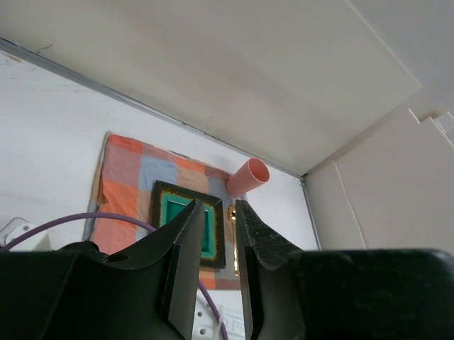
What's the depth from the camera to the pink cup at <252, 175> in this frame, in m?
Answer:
about 0.789 m
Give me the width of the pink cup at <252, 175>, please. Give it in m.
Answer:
about 0.069 m
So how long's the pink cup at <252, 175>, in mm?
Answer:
about 139 mm
